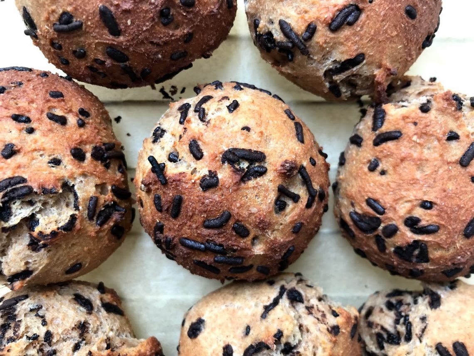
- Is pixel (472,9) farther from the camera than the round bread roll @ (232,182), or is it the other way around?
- Pixel (472,9).
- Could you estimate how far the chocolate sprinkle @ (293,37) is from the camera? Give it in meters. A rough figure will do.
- About 0.18 meters.
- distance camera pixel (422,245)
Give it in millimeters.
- About 191 millimeters.
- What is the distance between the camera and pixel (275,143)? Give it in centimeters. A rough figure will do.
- About 18 centimeters.
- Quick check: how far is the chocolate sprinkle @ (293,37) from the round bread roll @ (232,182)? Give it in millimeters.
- About 51 millimeters.
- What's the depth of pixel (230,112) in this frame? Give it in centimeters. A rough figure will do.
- About 18 centimeters.
